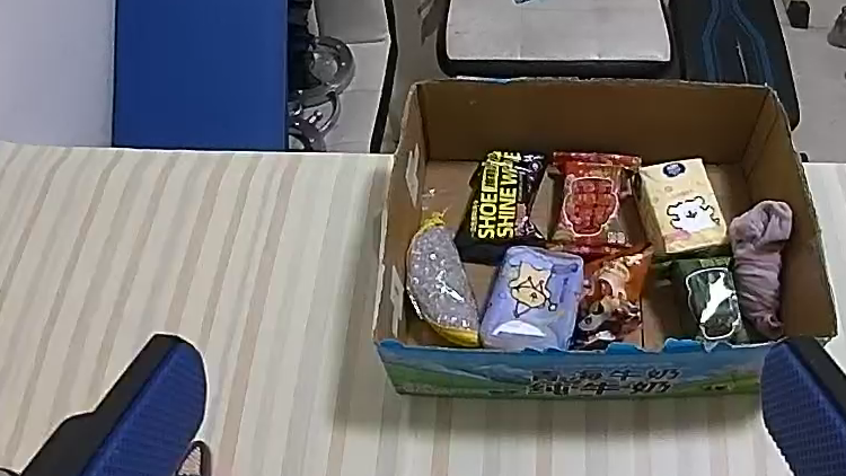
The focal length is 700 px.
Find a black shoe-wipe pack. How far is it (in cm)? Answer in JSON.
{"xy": [499, 209], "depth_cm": 62.0}
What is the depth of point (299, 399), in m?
0.544
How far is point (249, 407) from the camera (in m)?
0.538
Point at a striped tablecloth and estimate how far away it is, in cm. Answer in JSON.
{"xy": [160, 276], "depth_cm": 62.0}
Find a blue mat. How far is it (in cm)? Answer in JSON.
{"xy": [200, 28], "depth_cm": 104.2}
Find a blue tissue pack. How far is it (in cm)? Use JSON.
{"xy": [532, 299], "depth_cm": 55.8}
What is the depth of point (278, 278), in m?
0.621
